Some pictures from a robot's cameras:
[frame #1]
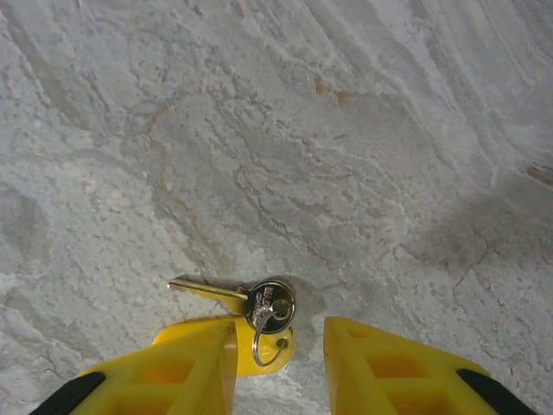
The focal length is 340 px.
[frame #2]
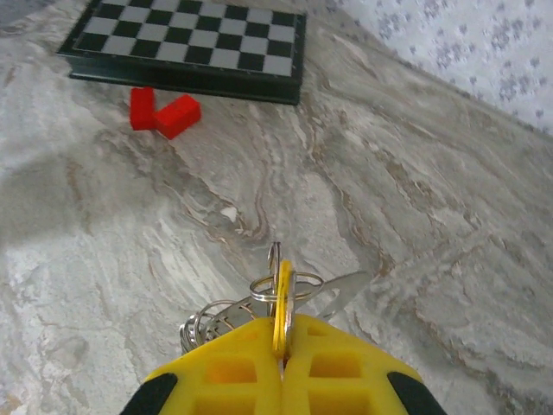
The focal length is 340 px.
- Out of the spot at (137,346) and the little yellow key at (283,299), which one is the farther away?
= spot at (137,346)
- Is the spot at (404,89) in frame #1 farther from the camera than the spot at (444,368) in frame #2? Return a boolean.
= False
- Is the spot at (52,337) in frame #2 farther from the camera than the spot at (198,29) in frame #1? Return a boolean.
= True
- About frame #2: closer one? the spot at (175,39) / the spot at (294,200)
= spot at (294,200)
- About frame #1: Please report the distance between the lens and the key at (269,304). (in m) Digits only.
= 0.110
